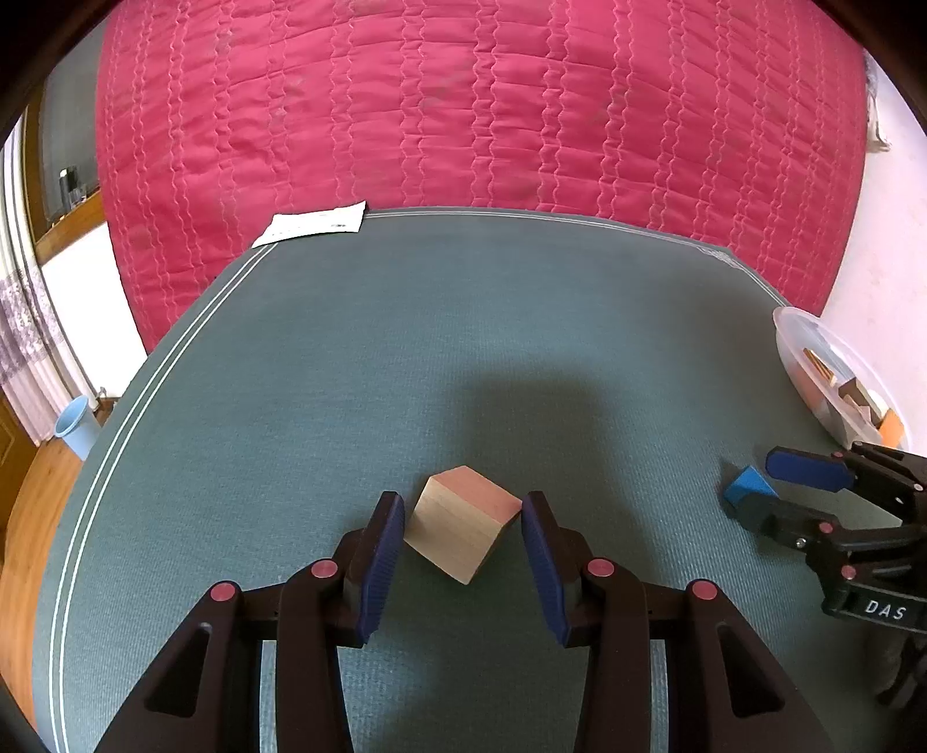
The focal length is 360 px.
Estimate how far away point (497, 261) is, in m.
0.323
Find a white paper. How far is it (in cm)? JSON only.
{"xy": [313, 223], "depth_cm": 39.7}
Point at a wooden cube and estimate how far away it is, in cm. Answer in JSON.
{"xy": [464, 522], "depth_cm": 11.1}
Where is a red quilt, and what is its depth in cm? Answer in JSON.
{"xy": [464, 105], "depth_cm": 36.1}
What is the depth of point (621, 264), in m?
0.348
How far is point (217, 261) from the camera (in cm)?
46.7
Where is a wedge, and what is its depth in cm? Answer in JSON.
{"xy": [748, 484], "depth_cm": 13.2}
